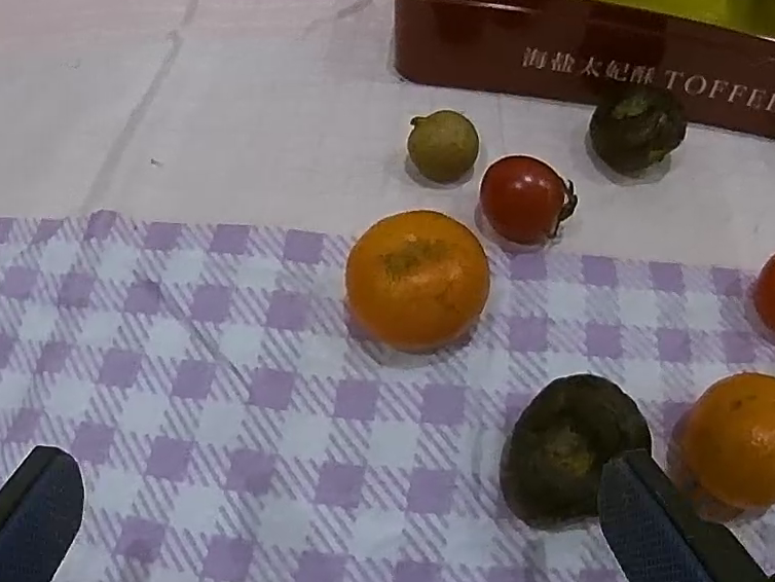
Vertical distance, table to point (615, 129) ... 19 mm
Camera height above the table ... 178 mm
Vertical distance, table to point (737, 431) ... 31 mm
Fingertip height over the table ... 50 mm
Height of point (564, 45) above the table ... 30 mm
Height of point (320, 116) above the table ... 0 mm
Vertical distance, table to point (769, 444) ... 33 mm
